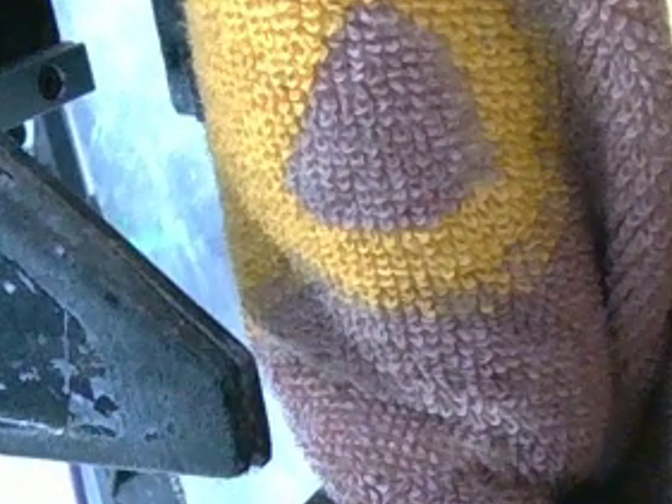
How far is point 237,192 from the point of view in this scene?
109 mm

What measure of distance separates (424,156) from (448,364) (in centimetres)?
2.0

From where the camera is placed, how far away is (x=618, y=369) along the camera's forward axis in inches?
4.33

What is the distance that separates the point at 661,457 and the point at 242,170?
2.22 inches

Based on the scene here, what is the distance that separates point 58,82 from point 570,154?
12.1 centimetres

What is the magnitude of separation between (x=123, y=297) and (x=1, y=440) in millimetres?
24

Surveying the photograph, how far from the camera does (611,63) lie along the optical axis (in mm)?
97

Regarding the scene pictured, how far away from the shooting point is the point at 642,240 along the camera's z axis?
0.10 meters

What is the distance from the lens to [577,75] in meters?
0.10

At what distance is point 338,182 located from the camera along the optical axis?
0.10 metres

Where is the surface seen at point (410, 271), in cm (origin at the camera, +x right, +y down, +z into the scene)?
(0.7, 0.2, 9.9)

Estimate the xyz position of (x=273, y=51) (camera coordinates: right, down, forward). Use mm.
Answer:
(-5, -18, 99)

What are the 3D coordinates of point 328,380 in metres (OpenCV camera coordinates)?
(0.000, 0.013, 0.109)

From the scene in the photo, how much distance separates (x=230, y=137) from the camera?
0.348 ft

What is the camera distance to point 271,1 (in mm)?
97

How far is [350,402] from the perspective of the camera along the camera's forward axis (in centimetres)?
10.7
